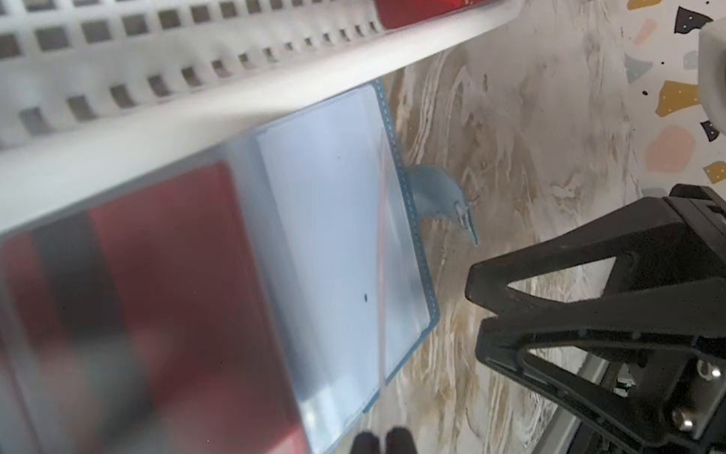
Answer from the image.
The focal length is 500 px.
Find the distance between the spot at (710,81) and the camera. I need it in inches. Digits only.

5.7

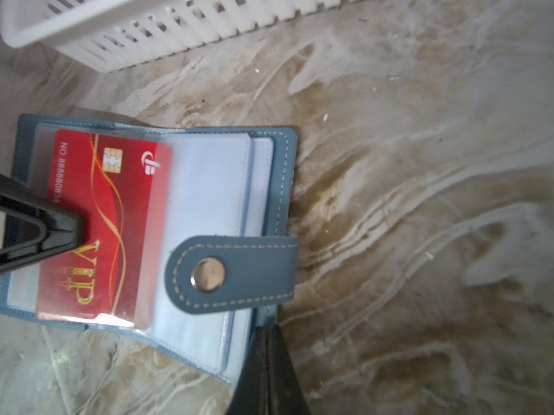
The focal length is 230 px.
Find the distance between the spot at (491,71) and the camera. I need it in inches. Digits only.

3.2

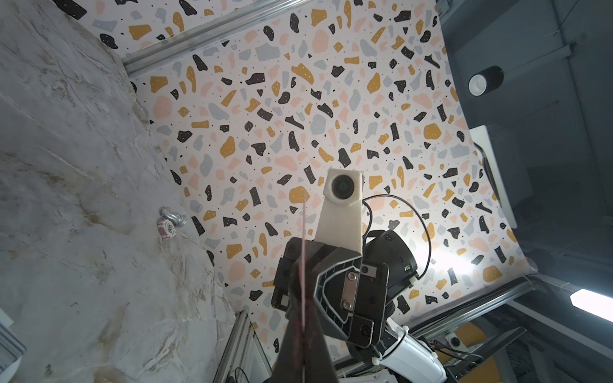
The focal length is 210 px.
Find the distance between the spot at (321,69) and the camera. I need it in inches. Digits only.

26.4

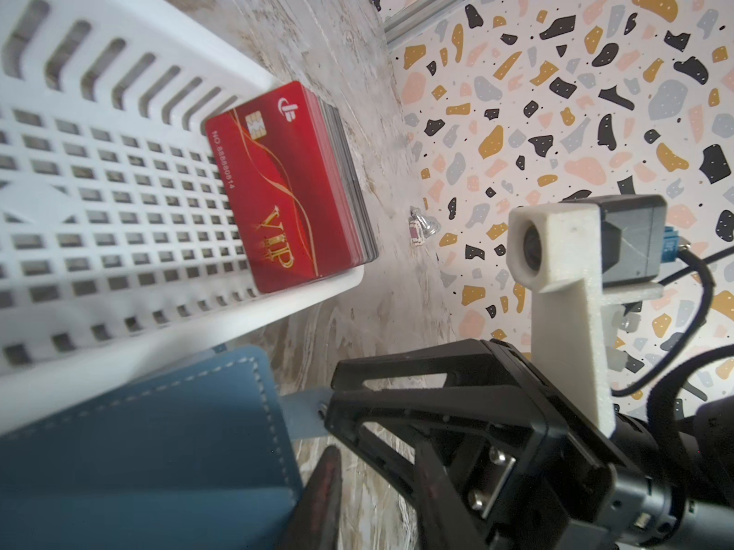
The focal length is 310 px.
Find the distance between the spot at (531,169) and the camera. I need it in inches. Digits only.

24.0

